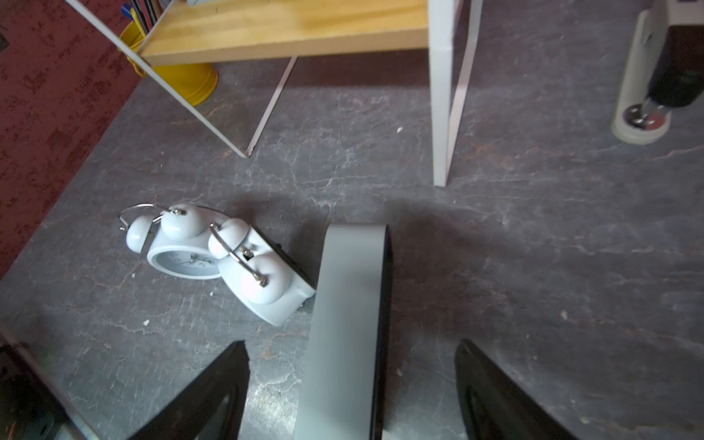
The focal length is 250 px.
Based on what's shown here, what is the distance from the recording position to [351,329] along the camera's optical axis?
14.3 cm

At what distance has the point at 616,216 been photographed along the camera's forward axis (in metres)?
0.210

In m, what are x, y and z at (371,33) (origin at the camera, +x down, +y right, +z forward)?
(-0.098, 0.014, 0.142)

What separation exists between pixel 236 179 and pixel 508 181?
350 millimetres

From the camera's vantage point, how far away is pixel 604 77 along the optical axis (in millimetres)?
256

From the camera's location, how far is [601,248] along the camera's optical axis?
8.09 inches

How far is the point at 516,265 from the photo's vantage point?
220 millimetres

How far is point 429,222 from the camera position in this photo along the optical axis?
0.845 feet

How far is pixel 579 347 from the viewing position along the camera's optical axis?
0.188 metres

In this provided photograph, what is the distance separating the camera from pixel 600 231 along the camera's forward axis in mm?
210

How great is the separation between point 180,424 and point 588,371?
256 mm

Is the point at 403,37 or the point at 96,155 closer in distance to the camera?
the point at 403,37

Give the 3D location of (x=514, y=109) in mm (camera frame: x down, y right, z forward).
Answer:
(-109, 185, 273)

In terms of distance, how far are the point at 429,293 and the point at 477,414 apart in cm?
15.9

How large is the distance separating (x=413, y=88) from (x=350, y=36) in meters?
0.207

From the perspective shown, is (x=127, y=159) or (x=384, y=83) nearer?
(x=384, y=83)

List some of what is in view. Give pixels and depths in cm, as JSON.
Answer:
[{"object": "grey clock", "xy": [349, 290], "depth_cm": 15.2}]

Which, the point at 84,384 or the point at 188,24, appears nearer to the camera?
the point at 188,24
